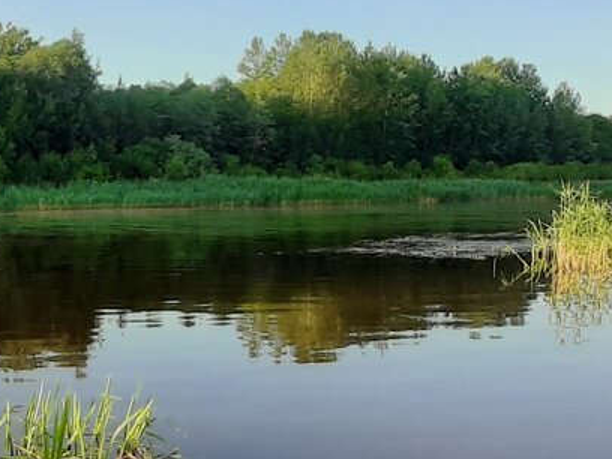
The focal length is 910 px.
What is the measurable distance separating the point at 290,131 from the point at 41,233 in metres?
56.2

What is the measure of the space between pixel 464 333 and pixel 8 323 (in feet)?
16.6

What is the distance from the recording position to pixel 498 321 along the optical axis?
11.2 meters

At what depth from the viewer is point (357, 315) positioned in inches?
451

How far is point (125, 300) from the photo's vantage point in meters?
12.2

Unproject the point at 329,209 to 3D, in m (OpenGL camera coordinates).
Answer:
(0.98, 0.99, -47.33)

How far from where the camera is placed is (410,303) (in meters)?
12.7

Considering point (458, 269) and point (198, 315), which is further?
point (458, 269)

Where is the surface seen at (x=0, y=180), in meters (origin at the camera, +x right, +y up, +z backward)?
(-19.00, 3.12, -54.62)

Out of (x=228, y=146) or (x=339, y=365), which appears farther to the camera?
(x=228, y=146)

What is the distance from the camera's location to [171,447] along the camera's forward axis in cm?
563

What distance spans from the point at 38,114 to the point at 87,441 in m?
61.2

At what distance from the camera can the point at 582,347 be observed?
9629 mm

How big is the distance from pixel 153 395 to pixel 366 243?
56.2ft

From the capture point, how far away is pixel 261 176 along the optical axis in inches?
2472

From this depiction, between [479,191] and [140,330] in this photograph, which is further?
[479,191]

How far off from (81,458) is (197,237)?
2082cm

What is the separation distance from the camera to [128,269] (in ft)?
54.0

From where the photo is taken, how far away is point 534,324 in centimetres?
1100

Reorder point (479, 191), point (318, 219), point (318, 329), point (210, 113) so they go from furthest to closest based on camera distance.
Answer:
point (210, 113)
point (479, 191)
point (318, 219)
point (318, 329)

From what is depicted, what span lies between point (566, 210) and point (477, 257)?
8.13ft

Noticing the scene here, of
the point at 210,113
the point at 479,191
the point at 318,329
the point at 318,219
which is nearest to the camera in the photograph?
the point at 318,329

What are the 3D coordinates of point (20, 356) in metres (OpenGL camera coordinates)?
(-2.66, -1.19, -8.16)
